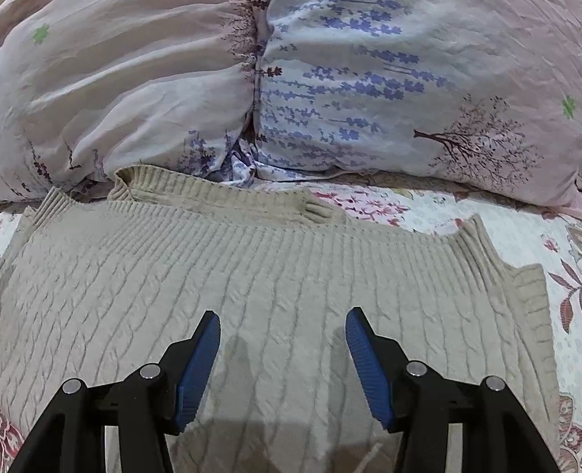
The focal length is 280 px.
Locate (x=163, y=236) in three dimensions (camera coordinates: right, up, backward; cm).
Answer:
(-9.1, 0.0, -18.7)

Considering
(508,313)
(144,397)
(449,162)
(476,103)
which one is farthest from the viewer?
(449,162)

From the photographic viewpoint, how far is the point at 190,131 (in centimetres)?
21.8

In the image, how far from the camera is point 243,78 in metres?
0.22

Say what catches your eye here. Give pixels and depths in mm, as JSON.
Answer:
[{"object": "pillows", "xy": [330, 75], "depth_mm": 200}]

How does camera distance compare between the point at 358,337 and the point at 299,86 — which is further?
the point at 299,86

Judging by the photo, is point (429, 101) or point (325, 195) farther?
point (325, 195)

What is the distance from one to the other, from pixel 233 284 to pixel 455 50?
0.767 feet

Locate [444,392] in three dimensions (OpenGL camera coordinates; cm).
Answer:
(4.4, -4.3, -6.2)

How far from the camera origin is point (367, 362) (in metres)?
0.09

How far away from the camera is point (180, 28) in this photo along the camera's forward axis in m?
0.18

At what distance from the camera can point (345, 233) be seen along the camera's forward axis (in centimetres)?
19.3

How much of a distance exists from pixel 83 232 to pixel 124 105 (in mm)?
116

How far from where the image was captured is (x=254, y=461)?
90mm

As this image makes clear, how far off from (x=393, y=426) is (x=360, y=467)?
54 mm

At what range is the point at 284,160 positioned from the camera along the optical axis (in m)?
0.26

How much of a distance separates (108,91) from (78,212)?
12.1 centimetres

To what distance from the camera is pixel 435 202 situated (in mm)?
235
